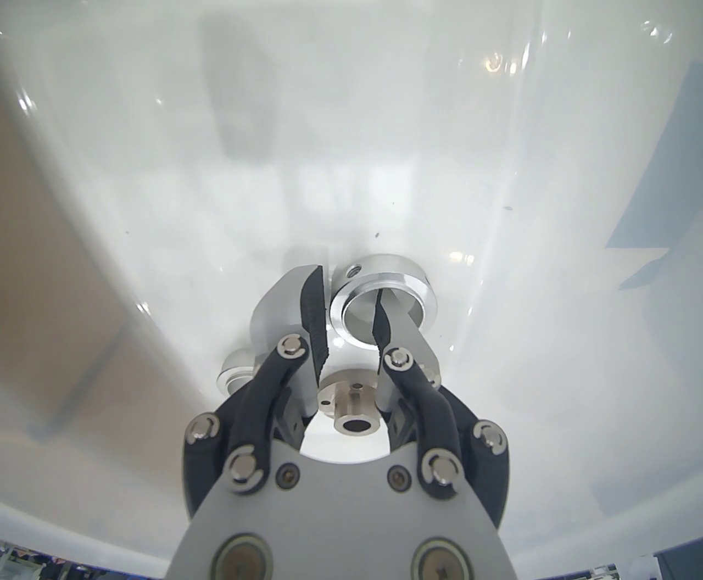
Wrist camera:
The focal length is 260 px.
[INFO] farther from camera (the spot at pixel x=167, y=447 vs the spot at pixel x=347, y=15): The spot at pixel x=167, y=447
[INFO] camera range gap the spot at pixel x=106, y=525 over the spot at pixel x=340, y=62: 36mm
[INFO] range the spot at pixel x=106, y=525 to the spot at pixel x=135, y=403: 57mm
